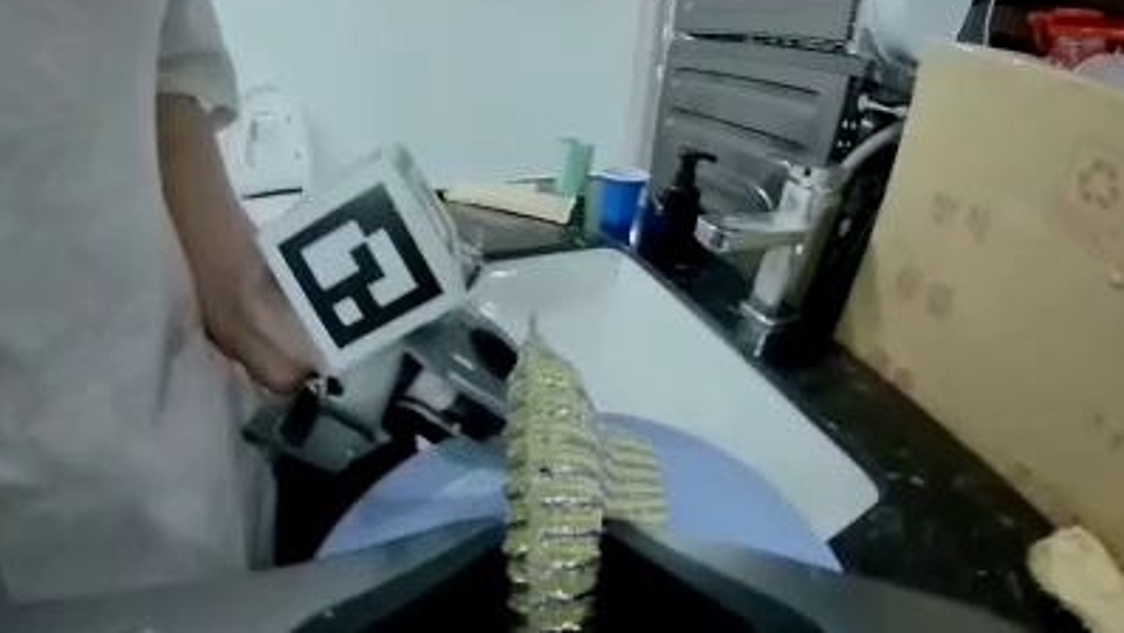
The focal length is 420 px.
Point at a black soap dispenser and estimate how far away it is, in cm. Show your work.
Position in the image: (670, 244)
Edge pixels: (667, 269), (687, 152)
Size in the image = √((687 − 667)² + (269 − 152)²) = 119 px
Actual size ≈ 14.3 cm
Depth = focal length × actual size / size in the image = 420 × 14.3 / 119 = 50.5 cm
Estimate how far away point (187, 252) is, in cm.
17.0
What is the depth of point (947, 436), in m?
0.29
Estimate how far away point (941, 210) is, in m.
0.28
